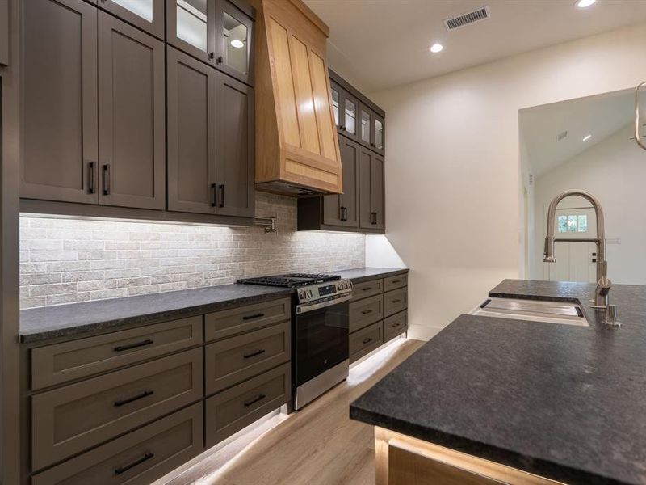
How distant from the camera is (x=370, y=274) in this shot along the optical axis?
12.1 feet

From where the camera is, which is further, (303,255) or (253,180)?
(303,255)

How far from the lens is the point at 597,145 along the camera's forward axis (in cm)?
685

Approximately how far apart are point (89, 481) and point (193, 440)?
48cm

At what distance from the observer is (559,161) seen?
6.93 metres

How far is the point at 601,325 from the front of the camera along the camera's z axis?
122cm

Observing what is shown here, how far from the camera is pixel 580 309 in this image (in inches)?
61.5

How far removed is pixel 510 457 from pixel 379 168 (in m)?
4.26

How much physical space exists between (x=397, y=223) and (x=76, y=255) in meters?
3.54

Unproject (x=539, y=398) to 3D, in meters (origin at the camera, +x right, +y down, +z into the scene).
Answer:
(0.42, 0.30, 0.65)

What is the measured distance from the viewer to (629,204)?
254 inches

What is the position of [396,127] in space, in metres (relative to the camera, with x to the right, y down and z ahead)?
(0.99, -1.53, 4.56)

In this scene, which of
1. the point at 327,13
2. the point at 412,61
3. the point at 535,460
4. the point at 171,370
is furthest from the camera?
the point at 412,61

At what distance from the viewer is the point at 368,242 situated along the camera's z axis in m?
4.81

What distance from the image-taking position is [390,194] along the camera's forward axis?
464 cm

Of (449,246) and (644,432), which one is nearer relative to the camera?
(644,432)

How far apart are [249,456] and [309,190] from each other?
204cm

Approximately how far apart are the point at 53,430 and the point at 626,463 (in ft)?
5.83

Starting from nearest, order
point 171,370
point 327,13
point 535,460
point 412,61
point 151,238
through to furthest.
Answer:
point 535,460
point 171,370
point 151,238
point 327,13
point 412,61

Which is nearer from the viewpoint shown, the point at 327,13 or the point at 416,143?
the point at 327,13

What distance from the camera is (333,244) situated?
415cm

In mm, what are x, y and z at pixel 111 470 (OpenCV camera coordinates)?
(-924, 998, 1562)

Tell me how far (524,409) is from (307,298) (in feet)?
6.71
